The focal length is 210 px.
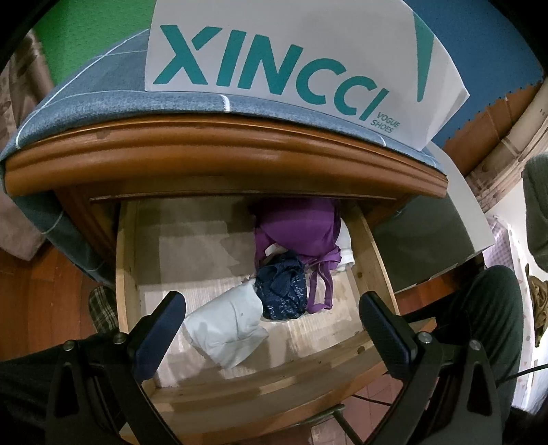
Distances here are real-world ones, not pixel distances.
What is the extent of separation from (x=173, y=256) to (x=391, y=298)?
309mm

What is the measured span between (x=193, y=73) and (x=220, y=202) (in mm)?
243

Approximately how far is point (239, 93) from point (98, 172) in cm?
9.7

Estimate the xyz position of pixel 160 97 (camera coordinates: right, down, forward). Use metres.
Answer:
(-0.060, -0.072, 0.083)

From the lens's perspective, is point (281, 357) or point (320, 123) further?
point (281, 357)

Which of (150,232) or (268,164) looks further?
(150,232)

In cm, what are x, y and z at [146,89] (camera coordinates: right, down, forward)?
(-7.5, -8.5, 8.6)

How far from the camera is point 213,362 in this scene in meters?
0.216

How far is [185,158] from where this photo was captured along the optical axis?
101mm

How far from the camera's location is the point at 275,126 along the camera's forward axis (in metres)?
0.114

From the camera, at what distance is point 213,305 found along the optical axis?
0.795ft

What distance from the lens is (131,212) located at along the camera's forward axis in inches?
9.10

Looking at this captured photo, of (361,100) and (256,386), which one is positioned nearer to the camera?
(361,100)

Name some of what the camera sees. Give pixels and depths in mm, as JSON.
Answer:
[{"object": "folded white garment", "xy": [226, 329], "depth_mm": 234}, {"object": "purple bra", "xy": [301, 229], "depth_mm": 282}, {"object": "wooden drawer", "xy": [127, 260], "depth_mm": 202}]

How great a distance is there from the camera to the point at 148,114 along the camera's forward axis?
8.2 centimetres

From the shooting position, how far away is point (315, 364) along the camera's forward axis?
22.1 cm

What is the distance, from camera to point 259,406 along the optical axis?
13.8 cm

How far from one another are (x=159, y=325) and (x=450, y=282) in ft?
4.603
